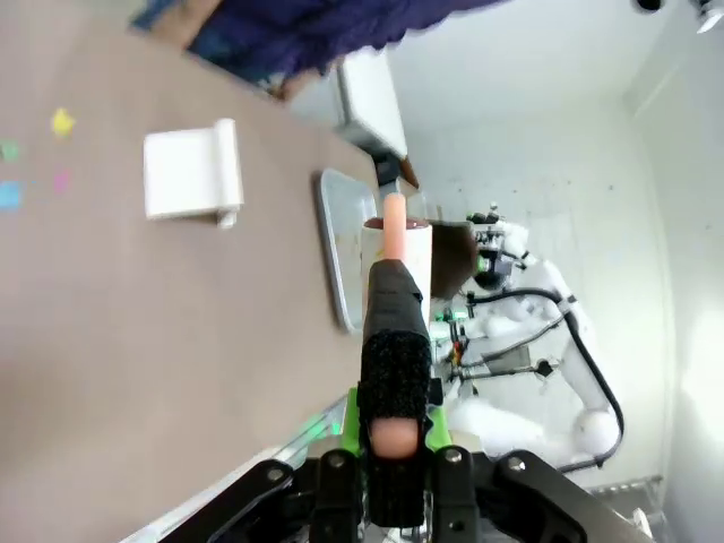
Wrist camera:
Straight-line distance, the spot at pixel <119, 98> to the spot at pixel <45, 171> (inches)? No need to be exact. 5 inches
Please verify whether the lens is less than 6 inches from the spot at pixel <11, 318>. nope
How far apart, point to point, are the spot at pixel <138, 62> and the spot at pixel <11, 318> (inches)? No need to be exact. 13 inches
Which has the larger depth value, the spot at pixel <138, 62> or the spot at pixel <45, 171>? the spot at pixel <138, 62>
